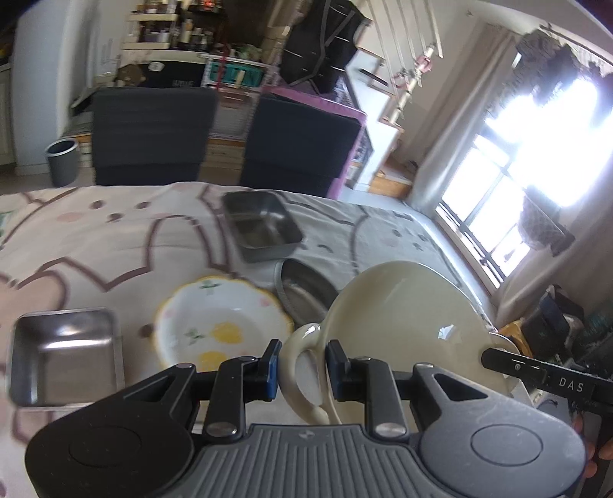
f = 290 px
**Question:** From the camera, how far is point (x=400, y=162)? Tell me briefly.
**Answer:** In this image, the depth of point (x=400, y=162) is roughly 292.0 cm.

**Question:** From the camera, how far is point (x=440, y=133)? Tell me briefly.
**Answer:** In this image, the depth of point (x=440, y=133) is roughly 245.2 cm.

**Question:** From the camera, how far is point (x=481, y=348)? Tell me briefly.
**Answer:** In this image, the depth of point (x=481, y=348) is roughly 21.2 cm.

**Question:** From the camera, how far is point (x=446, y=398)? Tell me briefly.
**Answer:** In this image, the depth of point (x=446, y=398) is roughly 6.9 cm.

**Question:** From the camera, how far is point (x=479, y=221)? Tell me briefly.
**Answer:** In this image, the depth of point (x=479, y=221) is roughly 243.9 cm.

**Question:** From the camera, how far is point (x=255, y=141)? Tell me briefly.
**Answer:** In this image, the depth of point (x=255, y=141) is roughly 91.0 cm.

